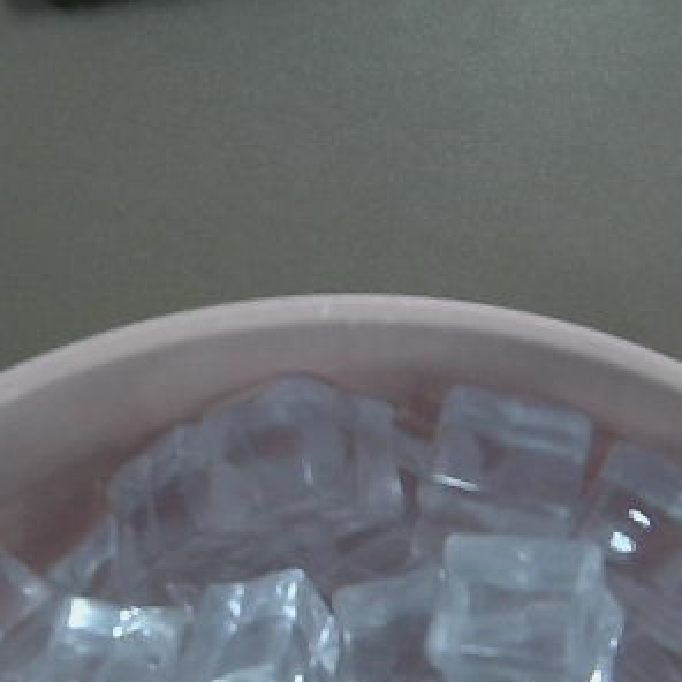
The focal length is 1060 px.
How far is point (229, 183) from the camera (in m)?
0.23
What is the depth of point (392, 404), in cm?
15.9
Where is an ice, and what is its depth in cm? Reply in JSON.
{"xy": [526, 625], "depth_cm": 15.5}
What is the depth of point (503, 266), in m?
0.23
